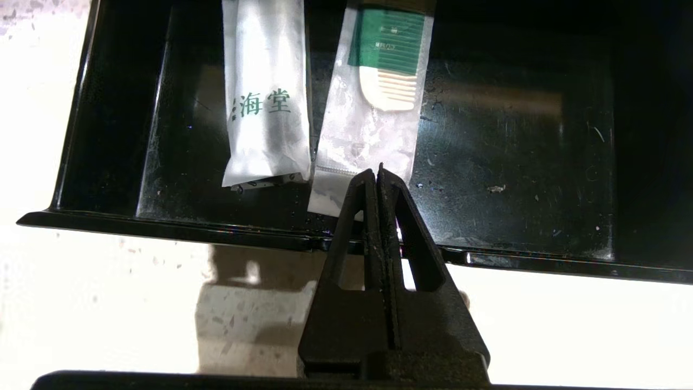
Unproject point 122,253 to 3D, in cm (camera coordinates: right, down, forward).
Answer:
(-9.4, 2.3, 14.7)

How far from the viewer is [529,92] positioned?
163 millimetres

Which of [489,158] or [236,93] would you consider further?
[489,158]

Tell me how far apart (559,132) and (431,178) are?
0.06 meters

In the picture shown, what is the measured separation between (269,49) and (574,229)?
0.485 ft

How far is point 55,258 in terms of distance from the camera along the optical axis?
0.15 metres

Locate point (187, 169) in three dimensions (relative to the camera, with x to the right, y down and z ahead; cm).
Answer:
(-6.8, -1.2, 14.9)

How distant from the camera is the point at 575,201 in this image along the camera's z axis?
0.15 m

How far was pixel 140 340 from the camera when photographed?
14.1 cm

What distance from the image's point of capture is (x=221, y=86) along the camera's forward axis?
155mm

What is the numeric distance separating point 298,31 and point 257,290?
0.10 meters

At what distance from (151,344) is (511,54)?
202 mm

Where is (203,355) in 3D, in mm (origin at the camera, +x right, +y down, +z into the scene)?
(-57, 63, 141)

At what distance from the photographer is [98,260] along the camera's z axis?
0.15 m

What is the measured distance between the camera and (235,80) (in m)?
0.13

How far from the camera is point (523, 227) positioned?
0.499 feet

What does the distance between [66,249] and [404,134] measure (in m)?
0.15

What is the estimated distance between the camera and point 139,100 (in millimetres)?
144

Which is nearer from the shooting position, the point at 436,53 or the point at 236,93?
the point at 236,93

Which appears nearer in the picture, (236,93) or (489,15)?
(236,93)

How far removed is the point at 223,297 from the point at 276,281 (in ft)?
0.07
